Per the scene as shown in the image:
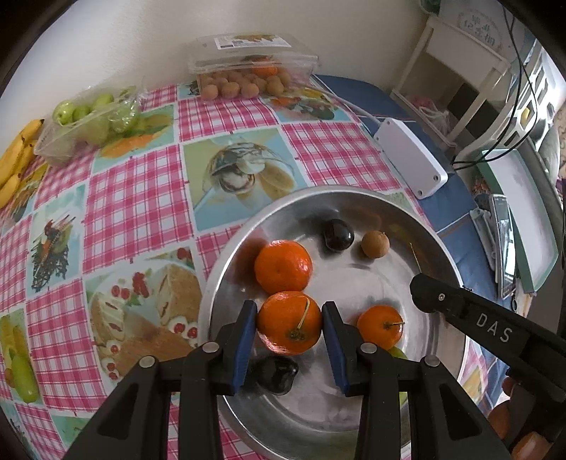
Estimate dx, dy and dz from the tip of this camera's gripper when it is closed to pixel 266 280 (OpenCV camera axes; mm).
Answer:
(-13, -14, 10)

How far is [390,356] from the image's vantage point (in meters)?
0.07

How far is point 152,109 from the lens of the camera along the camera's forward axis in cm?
23.0

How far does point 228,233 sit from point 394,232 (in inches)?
6.02

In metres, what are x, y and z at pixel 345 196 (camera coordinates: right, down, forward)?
(0.050, -0.044, 0.175)

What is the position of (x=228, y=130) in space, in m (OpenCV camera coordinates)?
(-0.068, -0.138, 0.220)

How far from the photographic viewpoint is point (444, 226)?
0.23 metres

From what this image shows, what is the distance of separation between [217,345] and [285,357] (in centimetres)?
6.8

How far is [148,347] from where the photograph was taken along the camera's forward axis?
128mm

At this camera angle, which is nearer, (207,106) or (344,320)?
(344,320)

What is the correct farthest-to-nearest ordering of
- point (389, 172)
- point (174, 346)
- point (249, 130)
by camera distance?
point (389, 172) → point (249, 130) → point (174, 346)

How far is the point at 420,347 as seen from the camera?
6.39 inches

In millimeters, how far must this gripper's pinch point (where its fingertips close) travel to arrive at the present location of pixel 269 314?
23

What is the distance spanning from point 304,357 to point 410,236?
0.15 metres

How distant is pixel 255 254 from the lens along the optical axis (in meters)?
0.15

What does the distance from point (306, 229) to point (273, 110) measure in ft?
0.60

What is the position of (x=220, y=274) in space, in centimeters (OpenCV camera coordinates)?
(-4.1, 1.6, 13.0)

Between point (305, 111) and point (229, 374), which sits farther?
point (305, 111)

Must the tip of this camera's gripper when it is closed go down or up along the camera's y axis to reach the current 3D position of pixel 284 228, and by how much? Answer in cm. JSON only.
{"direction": "up", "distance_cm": 5.1}

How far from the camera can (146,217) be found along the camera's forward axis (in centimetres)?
16.7

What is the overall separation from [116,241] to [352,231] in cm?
21.0

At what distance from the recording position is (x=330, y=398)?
0.14 m

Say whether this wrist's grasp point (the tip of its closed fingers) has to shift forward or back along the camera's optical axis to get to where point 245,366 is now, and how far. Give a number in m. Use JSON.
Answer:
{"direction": "back", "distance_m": 0.051}

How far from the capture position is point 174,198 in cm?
17.9

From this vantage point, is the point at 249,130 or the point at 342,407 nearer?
the point at 342,407

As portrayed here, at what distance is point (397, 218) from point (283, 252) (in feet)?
0.39

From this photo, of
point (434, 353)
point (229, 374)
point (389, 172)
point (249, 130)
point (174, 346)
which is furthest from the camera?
point (389, 172)
